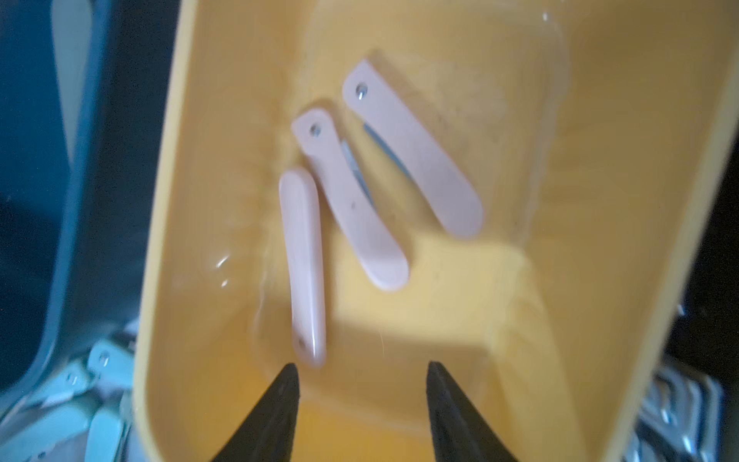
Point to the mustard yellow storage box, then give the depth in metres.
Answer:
(192, 200), 0.097 metres

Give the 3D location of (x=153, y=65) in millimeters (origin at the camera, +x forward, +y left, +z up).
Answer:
(108, 87, 63)

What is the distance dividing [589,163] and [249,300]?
17.3cm

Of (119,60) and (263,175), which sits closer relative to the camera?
(119,60)

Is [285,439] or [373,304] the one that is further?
[373,304]

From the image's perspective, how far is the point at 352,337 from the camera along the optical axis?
15.0cm

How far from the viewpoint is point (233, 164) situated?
0.368 ft

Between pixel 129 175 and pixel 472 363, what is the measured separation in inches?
7.31

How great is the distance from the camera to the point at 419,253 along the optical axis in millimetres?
142

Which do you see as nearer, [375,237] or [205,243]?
[205,243]

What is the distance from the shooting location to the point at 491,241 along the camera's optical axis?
13.7 centimetres

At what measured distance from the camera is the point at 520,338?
126mm

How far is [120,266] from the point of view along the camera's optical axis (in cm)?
11.9

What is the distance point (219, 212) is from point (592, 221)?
0.150 metres

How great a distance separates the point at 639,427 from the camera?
0.364 ft

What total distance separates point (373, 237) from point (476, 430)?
8.3cm

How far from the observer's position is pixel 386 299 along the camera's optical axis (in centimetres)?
14.6

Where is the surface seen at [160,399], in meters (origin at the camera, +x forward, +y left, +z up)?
(0.100, 0.079, -0.061)
